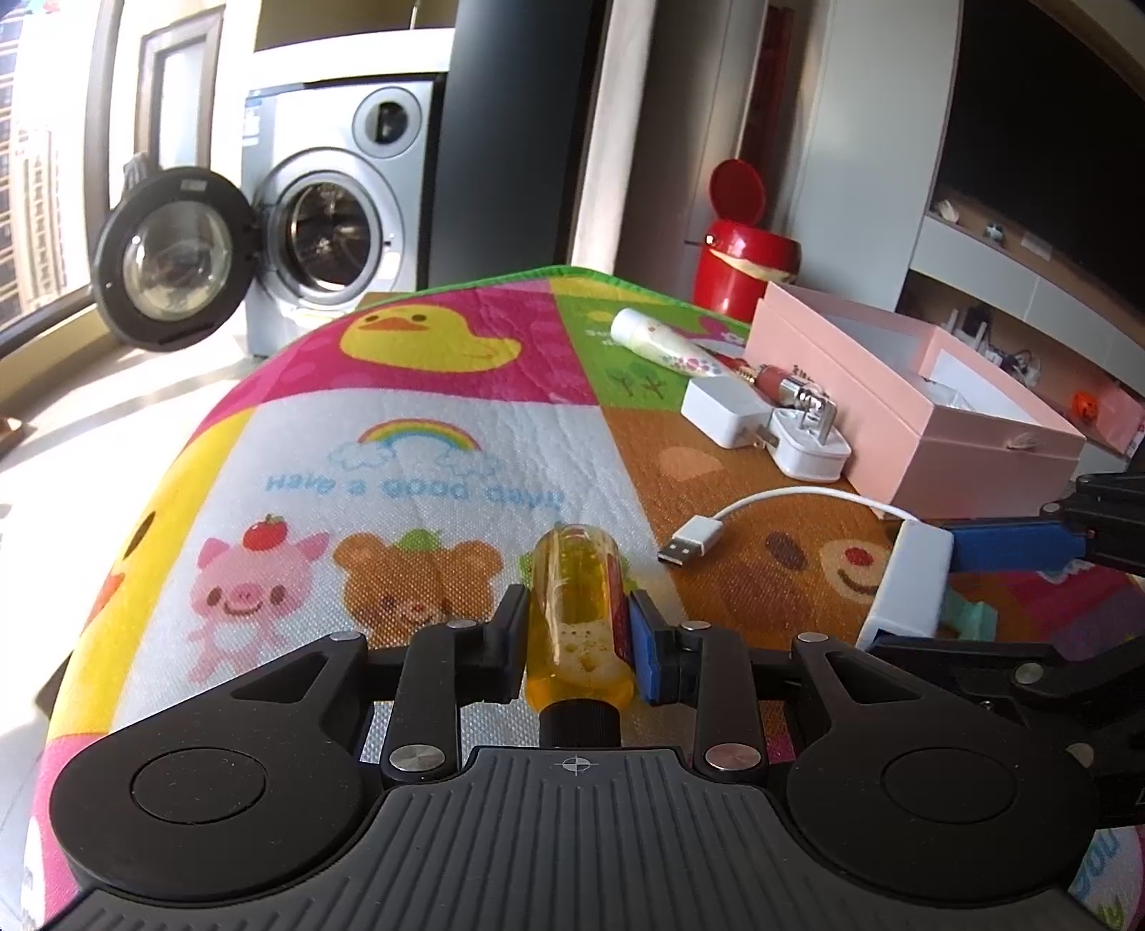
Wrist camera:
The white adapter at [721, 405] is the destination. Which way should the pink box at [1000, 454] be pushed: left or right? left
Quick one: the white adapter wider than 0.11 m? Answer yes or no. no
